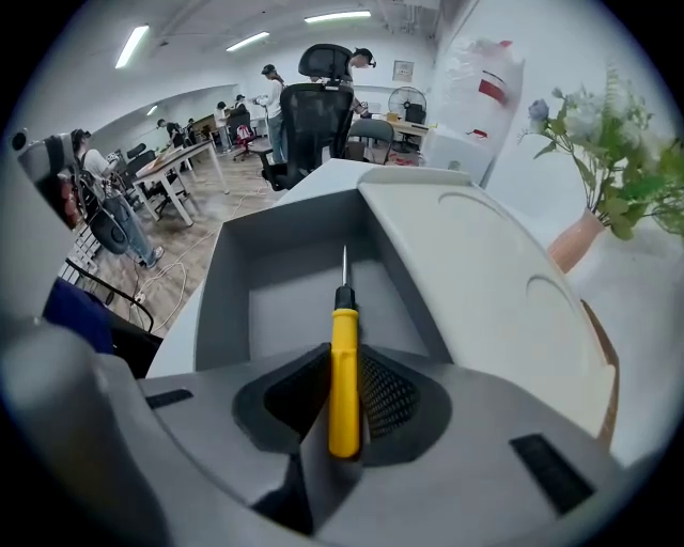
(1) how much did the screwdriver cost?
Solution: can't tell from the photo
(2) I want to know how far the yellow-handled screwdriver at (343, 374) is from the camera. Report lengths in millimetres.
Solution: 96 millimeters
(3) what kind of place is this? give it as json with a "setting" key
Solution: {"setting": "indoor office or workshop-like room"}
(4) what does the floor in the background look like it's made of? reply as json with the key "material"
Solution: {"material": "wood or wood-look planks"}
